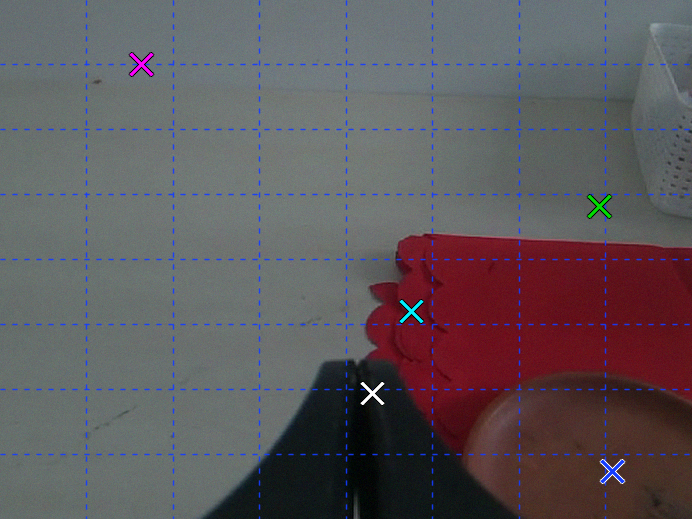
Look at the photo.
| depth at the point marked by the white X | 10.0 cm |
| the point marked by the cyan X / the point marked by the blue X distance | 13.4 cm |
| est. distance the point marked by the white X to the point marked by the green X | 42.9 cm |
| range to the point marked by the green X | 48.0 cm |
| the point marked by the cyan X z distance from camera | 37.1 cm |
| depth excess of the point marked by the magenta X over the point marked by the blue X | 33.1 cm |
